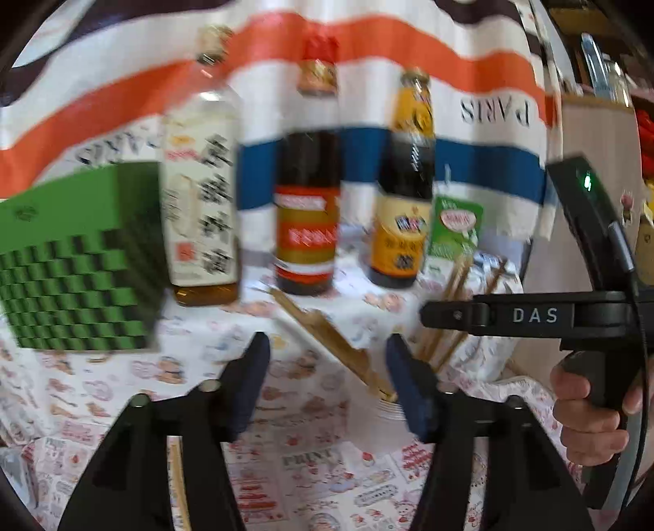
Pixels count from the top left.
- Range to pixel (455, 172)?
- Approximately 29.2 cm.
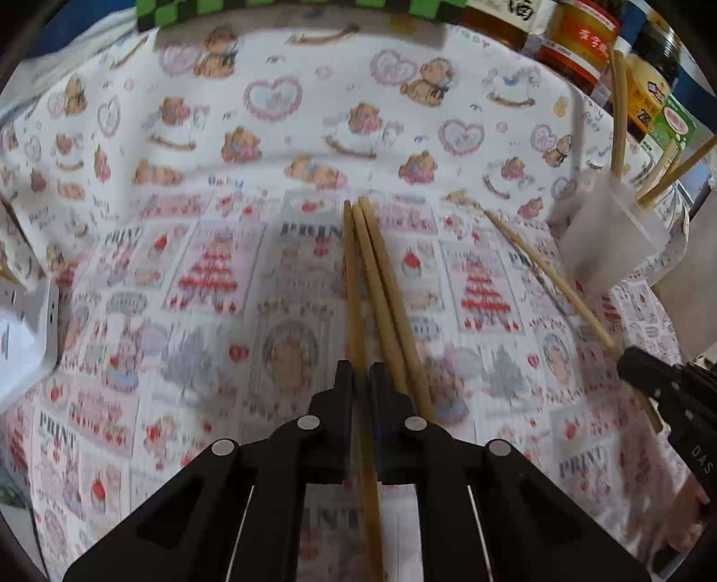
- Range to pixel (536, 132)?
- Approximately 15.0 cm.
